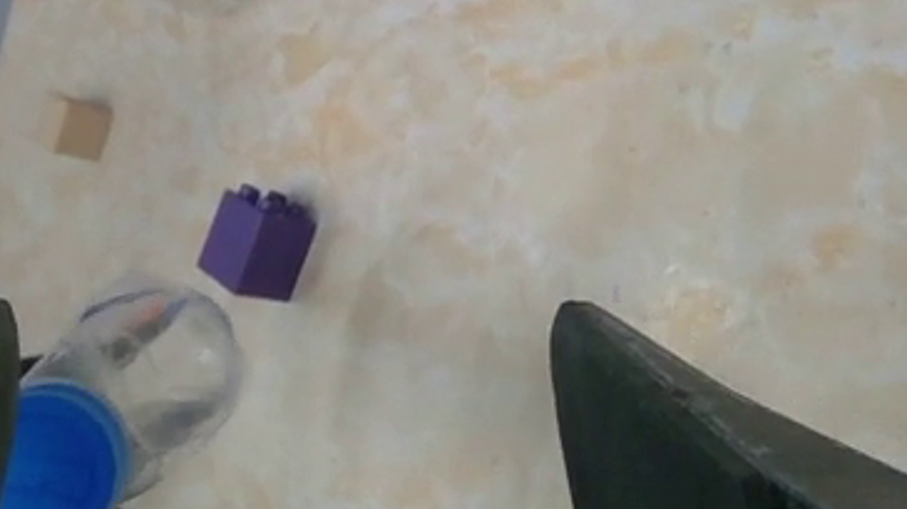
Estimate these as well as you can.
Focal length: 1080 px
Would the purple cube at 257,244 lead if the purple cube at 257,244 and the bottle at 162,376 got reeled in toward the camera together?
no

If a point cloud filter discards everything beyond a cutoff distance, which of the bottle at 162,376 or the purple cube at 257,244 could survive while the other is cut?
the bottle

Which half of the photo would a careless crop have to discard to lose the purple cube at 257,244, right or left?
left

